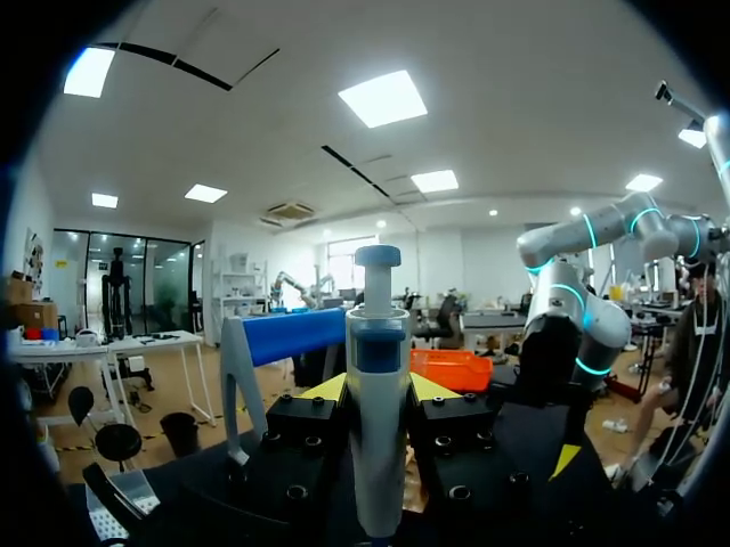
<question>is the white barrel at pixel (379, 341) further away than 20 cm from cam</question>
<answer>no</answer>
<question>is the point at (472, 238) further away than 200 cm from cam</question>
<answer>yes</answer>
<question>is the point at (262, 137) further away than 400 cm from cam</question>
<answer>no</answer>
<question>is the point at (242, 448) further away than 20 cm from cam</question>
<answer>yes</answer>
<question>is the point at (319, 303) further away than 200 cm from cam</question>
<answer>yes</answer>
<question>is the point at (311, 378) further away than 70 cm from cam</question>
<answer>yes</answer>
